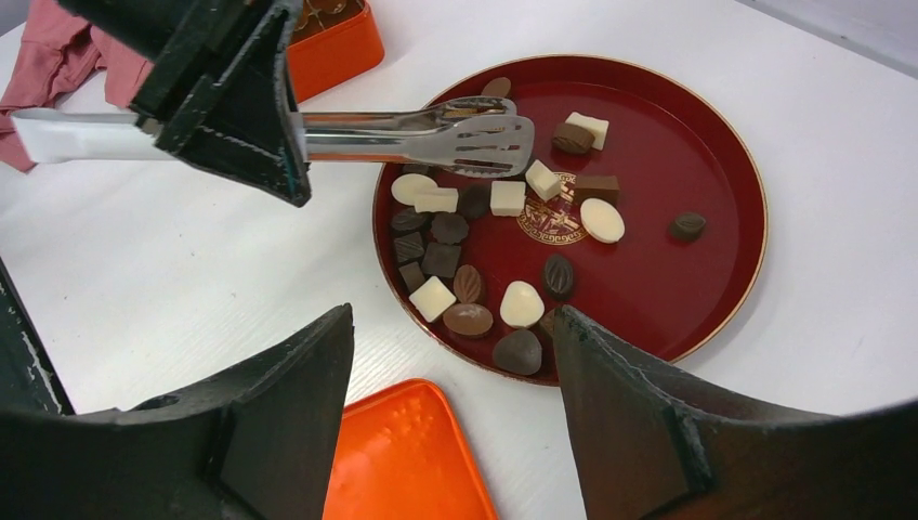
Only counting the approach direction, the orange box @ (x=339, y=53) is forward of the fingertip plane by 37.0 centimeters.
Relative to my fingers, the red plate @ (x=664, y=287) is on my right.
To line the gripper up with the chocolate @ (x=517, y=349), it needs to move 4.4 centimeters to the right.
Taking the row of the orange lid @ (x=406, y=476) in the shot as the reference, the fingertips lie above it.
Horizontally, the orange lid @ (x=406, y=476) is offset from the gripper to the left.
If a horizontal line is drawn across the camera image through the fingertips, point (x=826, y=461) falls below it.
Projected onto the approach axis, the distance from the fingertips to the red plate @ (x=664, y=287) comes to 12.3 centimeters.
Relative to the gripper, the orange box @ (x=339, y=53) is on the left.
